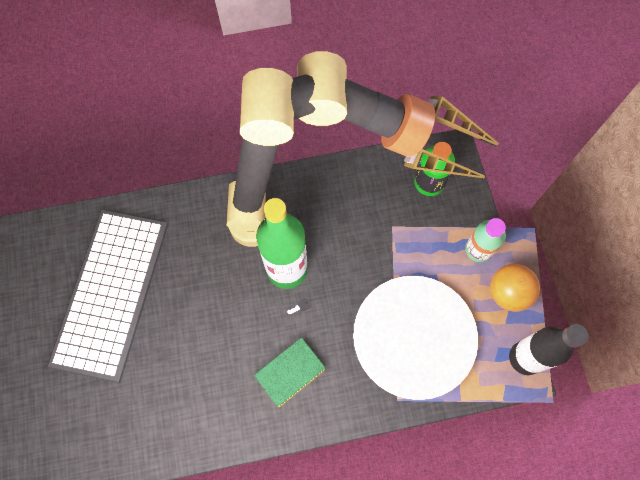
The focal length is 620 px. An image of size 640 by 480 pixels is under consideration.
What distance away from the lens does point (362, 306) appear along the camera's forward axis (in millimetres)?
1096

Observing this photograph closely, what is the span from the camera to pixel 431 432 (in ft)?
5.480

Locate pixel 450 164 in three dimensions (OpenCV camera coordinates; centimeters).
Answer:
(18.6, -10.8, 88.1)

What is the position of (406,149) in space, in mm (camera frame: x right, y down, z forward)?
(117, -122, 834)

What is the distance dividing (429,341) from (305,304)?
0.229m

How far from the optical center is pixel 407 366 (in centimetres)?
107.4

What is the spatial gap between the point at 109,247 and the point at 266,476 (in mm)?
830

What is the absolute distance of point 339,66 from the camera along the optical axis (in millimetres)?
790

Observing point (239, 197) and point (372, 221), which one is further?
point (372, 221)

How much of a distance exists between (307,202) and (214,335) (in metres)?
0.303

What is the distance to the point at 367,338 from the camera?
3.553 ft

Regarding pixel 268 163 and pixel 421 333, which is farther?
pixel 421 333

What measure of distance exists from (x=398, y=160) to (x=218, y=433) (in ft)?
1.983

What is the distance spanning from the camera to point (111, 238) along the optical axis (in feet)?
3.741

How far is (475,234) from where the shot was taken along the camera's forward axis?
1.071 meters

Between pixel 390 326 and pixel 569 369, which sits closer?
pixel 390 326

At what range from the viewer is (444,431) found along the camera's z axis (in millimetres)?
1671
